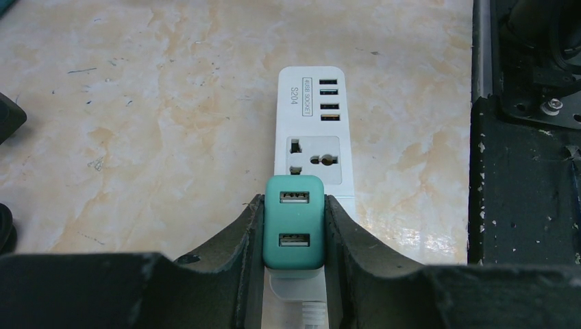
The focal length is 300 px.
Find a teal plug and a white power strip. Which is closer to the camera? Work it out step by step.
Teal plug: pixel (293, 246), depth ≈ 11.7 cm
White power strip: pixel (313, 138), depth ≈ 19.2 cm
Depths: 11.7 < 19.2
Closer: teal plug
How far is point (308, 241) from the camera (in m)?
0.12
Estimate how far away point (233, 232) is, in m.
0.10
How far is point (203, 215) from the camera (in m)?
0.20
